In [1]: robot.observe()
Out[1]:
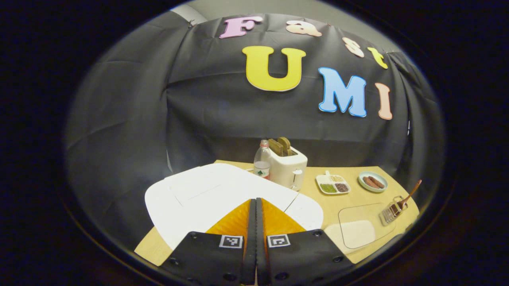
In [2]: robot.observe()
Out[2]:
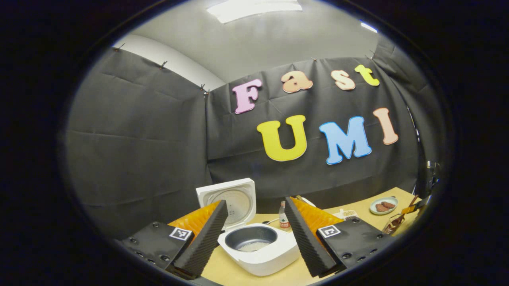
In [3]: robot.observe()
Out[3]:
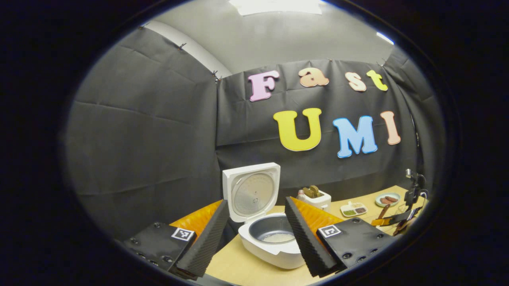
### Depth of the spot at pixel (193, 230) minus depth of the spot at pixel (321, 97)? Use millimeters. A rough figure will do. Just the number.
-756

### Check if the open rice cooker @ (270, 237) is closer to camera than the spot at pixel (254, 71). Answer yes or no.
yes

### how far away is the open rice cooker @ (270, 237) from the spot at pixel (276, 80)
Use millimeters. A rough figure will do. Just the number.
1266

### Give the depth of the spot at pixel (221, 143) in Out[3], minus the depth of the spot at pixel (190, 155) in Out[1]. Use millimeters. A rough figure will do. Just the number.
309

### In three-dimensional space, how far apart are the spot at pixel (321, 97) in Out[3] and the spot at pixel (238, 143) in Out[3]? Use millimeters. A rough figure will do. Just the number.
792

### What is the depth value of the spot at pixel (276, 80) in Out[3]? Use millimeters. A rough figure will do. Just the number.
994

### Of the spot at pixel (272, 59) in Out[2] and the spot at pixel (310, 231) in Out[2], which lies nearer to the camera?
spot at pixel (310, 231) in Out[2]

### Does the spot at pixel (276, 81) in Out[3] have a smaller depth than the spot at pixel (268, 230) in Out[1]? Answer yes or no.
no

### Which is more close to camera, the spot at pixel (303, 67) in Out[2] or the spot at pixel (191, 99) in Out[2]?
spot at pixel (303, 67) in Out[2]

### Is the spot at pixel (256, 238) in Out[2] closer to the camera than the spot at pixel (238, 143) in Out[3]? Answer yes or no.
yes

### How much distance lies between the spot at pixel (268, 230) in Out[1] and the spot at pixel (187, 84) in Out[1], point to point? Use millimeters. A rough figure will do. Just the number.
849

